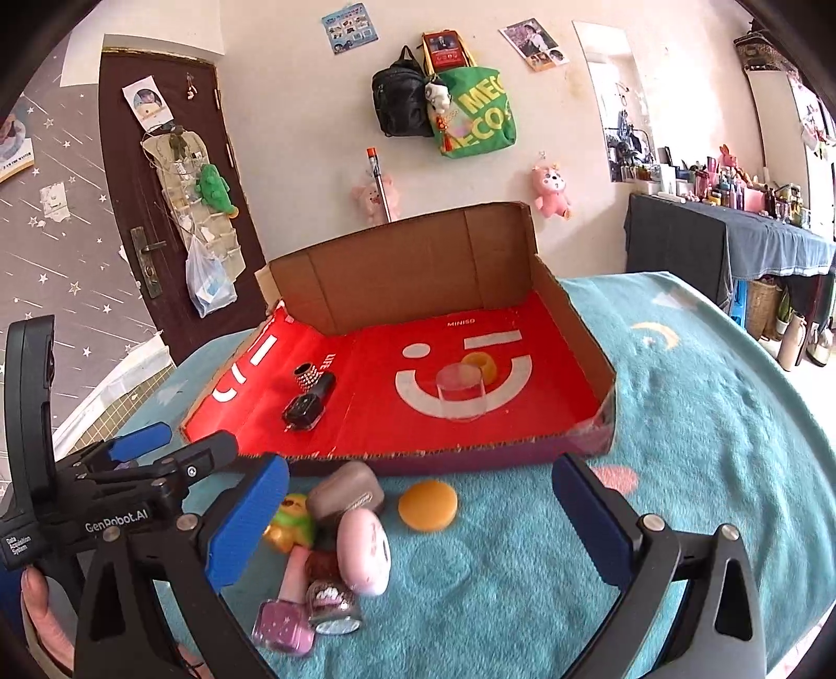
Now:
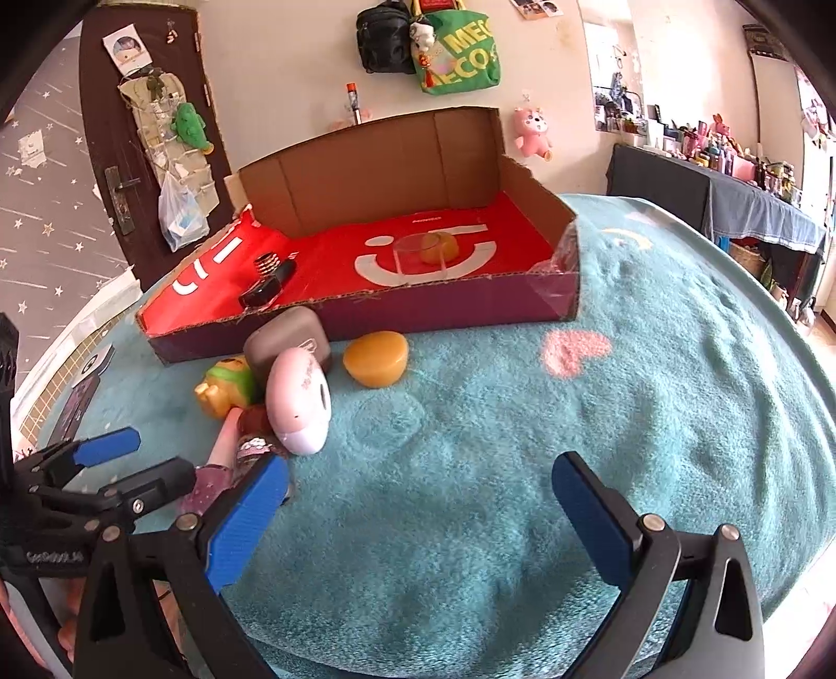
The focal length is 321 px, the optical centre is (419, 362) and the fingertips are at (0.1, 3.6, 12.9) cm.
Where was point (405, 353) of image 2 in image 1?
[455, 506]
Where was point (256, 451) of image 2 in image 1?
[331, 602]
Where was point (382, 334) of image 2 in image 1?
[432, 485]
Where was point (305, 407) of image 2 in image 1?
[373, 569]
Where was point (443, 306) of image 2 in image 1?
[488, 459]
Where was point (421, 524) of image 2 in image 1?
[472, 652]
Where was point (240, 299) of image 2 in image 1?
[282, 415]
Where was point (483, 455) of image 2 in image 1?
[522, 597]
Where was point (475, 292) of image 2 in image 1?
[518, 450]
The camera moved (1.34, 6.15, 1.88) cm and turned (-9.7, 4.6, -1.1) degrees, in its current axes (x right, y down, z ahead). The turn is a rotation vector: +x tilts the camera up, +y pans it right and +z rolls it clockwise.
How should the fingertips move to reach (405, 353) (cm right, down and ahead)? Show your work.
In image 1: (455, 506)
Lens distortion: too large to triangulate
Depth ≈ 17.6 cm
Right of the camera = (x - centre x) × depth / focal length = (405 - 419) × 17.6 / 321 = -0.8 cm
Down from the camera = (y - centre y) × depth / focal length = (353 - 362) × 17.6 / 321 = -0.5 cm
From the fingertips = (right, down, depth) - fingertips = (-0.8, -0.5, 17.6) - (0.1, 3.6, 12.9) = (-0.9, -4.1, 4.7) cm
If I closed now, would that point be between the fingertips? no
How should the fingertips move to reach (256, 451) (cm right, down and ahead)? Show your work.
In image 1: (331, 602)
Lens distortion: too large to triangulate
Depth ≈ 12.6 cm
Right of the camera ≈ -7.2 cm
Down from the camera ≈ 4.0 cm
From the fingertips = (right, down, depth) - fingertips = (-7.2, 4.0, 12.6) - (0.1, 3.6, 12.9) = (-7.3, 0.4, -0.3) cm
If I closed now, would that point be between the fingertips? no
